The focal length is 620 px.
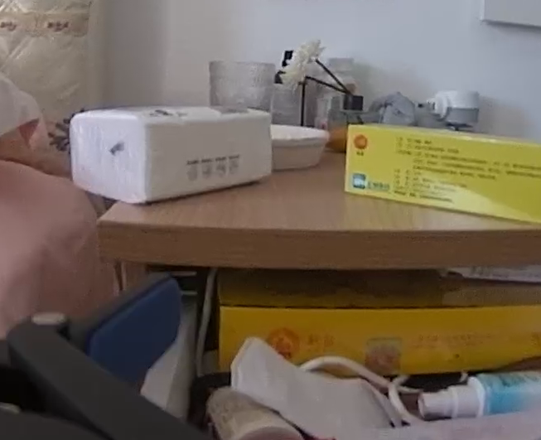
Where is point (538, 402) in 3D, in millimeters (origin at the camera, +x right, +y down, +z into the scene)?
(173, 128, 372)

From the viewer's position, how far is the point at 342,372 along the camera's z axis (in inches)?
15.76

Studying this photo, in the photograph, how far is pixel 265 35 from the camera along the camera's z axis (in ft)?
2.58

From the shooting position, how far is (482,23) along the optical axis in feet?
2.58

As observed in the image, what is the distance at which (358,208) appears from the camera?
1.388 ft

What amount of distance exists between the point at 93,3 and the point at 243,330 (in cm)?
46.6

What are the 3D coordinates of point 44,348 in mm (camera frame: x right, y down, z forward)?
(-36, 21, 91)

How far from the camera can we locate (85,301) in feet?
1.79

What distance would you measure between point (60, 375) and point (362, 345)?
338mm

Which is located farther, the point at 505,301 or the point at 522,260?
the point at 505,301

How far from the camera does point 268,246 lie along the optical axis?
1.216 ft

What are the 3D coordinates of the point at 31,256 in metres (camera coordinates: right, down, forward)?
(-0.192, 0.033, 0.467)

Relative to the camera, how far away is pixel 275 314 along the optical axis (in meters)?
0.39

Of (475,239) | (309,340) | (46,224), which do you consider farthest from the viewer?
(46,224)

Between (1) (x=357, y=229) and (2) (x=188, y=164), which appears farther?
(2) (x=188, y=164)

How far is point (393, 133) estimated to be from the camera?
0.44m

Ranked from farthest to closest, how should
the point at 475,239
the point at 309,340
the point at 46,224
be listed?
the point at 46,224, the point at 309,340, the point at 475,239

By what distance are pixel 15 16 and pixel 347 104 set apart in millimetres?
414

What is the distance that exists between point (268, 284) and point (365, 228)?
0.303ft

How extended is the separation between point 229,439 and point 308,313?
100 mm

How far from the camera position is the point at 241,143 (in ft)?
1.54

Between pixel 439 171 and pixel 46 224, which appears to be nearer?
pixel 439 171

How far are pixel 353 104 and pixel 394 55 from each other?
0.12m
